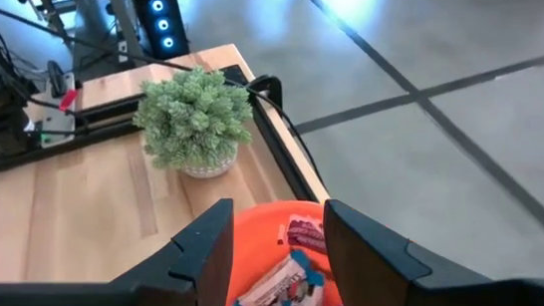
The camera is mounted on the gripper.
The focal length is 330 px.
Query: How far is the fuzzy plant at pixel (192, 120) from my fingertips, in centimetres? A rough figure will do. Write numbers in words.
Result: Twenty-eight centimetres
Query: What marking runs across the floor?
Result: Dark straight lines cross on the floor, dividing it into large sections.
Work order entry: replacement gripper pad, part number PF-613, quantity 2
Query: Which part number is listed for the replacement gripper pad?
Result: PF-613
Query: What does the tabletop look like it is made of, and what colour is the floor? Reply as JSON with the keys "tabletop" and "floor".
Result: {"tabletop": "light wood", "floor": "grey"}
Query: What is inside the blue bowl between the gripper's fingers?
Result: The bowl is orange-red, not blue, and it seems to hold a few small wrapped items.
